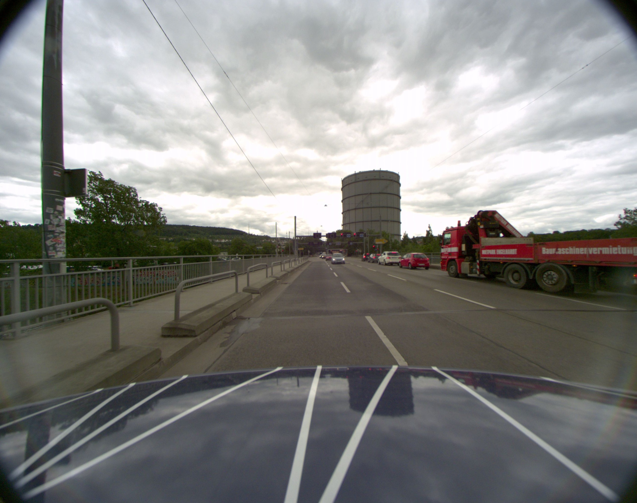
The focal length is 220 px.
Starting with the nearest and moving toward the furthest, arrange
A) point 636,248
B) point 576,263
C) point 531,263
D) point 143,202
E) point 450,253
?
1. point 636,248
2. point 576,263
3. point 531,263
4. point 450,253
5. point 143,202

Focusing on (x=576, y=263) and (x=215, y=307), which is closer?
(x=215, y=307)

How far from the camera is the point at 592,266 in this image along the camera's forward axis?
6342 millimetres

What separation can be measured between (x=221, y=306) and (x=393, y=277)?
32.0 ft

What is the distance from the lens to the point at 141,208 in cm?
5349

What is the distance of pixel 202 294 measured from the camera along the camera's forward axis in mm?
8446

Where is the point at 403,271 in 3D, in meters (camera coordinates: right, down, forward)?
(6.45, 1.36, 17.30)

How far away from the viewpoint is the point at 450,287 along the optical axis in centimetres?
924

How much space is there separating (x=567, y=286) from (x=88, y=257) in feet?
244

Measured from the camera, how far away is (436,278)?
12657 mm

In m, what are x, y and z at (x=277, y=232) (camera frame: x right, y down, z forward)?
(-12.89, -6.67, 68.65)

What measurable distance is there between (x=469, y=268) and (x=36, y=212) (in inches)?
608

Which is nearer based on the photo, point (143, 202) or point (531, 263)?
point (531, 263)

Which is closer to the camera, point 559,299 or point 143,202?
point 559,299

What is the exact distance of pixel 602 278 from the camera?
20.6 feet

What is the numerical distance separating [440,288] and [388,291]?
7.62ft

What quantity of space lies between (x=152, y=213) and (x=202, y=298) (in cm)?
5849

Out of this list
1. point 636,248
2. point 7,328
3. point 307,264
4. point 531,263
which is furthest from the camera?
point 307,264

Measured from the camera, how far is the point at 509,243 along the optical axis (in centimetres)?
1064

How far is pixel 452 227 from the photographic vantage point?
1325 cm

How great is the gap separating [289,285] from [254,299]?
409cm

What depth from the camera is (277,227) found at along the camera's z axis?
68.6m

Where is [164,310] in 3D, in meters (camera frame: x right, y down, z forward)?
(-4.30, 1.57, 6.20)
